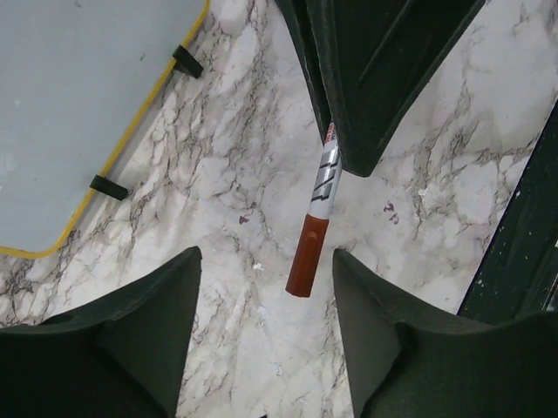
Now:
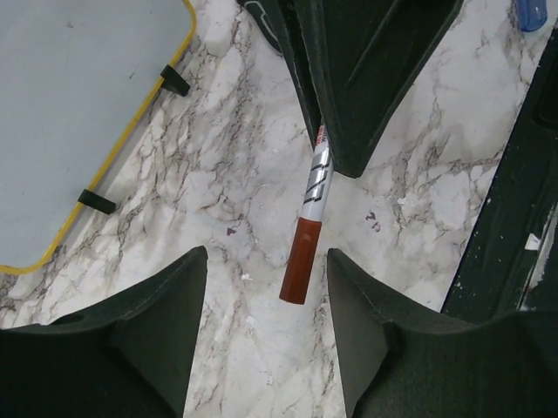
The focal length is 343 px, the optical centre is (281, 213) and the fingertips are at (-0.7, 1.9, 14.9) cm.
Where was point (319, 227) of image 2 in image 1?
[326, 225]
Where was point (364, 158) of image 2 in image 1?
[374, 158]
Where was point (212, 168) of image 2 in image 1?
[225, 154]
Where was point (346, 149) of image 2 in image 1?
[355, 149]
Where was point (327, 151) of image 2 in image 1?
[336, 149]
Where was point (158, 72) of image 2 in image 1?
[170, 53]
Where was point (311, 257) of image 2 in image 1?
[317, 254]
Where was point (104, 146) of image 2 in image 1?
[115, 131]
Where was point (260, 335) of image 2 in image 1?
[271, 326]
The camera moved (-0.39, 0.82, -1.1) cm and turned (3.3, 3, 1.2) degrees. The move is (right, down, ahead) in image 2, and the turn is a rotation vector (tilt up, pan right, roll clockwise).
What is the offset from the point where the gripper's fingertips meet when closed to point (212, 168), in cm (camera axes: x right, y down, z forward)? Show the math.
Same point in image 1: (225, 154)
Lens distortion: small
Corrected for the turn = (225, 154) rotated by (-3.3, -3, -1.2) degrees = (206, 175)
Disparity in y = 175 - 168 = 7 px, too small to triangulate
Depth by eye ≈ 34.3 cm
Right of the camera = (x - centre x) * depth / focal length = (212 - 281) * 34.3 / 343 = -6.9 cm
Down from the camera = (y - centre y) * depth / focal length = (168 - 213) * 34.3 / 343 = -4.5 cm
From the fingertips = (right, down, depth) - fingertips = (-6.9, -4.5, 34.3) - (-0.7, 1.9, 14.9) = (-6.2, -6.4, 19.4) cm
Between the fingers? no
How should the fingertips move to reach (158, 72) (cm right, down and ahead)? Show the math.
Same point in image 1: (170, 53)
Lens distortion: small
Corrected for the turn = (170, 53) rotated by (-3.3, -3, -1.2) degrees = (150, 76)
Disparity in x = 150 - 158 = -8 px, too small to triangulate
Depth by eye ≈ 33.3 cm
Right of the camera ≈ -12.1 cm
Down from the camera ≈ -13.8 cm
From the fingertips = (right, down, depth) - fingertips = (-12.1, -13.8, 33.3) - (-0.7, 1.9, 14.9) = (-11.4, -15.7, 18.4) cm
Between the fingers? no
